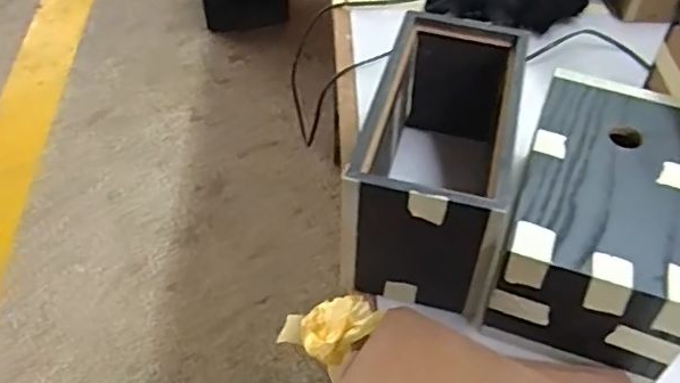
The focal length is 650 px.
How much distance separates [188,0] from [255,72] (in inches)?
15.92

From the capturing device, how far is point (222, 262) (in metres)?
1.408

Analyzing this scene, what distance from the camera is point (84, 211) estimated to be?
5.020ft

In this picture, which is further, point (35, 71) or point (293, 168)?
point (35, 71)

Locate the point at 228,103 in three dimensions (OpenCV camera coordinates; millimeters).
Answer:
(-294, -235, 1733)

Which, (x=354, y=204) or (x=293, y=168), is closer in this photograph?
(x=354, y=204)

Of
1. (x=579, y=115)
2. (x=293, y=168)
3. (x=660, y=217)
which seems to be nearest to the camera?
(x=660, y=217)

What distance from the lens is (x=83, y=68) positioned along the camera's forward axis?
1851 mm

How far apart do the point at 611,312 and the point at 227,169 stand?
1.258 meters

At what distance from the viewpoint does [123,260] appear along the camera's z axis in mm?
1415

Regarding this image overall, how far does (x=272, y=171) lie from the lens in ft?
5.193

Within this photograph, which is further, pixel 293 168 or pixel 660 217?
pixel 293 168

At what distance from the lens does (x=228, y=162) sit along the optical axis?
160.3cm

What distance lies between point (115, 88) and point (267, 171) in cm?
54.2

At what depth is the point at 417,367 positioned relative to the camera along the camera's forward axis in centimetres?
44.5

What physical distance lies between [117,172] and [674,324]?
55.68 inches

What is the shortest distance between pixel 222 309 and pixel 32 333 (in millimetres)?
369

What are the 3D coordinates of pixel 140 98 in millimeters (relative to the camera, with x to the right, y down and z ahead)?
(-534, -251, 1775)

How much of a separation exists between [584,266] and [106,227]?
4.174 ft

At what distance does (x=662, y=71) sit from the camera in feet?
2.107

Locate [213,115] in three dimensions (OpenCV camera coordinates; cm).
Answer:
(-32.4, -19.6, 168.8)

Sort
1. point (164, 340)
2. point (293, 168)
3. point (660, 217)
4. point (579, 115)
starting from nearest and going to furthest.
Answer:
1. point (660, 217)
2. point (579, 115)
3. point (164, 340)
4. point (293, 168)

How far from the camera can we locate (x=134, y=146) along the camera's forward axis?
1663 mm
